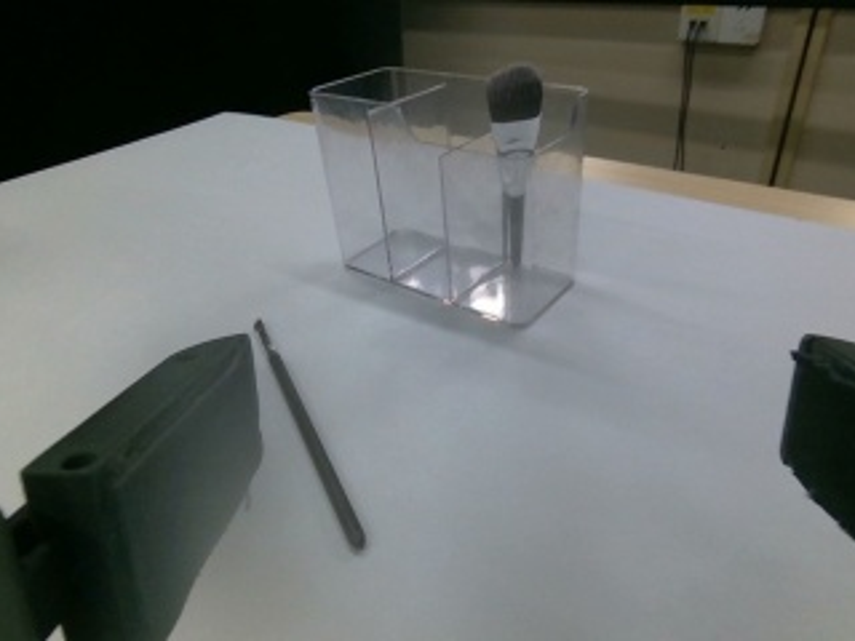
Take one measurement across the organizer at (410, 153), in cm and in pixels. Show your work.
Physical size ≈ 13.4 cm
Opposite edges: (326, 183), (578, 208)
Apparent size = sqrt((578 - 326)^2 + (208 - 183)^2) = 253 px
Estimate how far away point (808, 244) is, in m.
0.34
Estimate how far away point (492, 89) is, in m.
0.21
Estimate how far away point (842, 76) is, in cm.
121.1
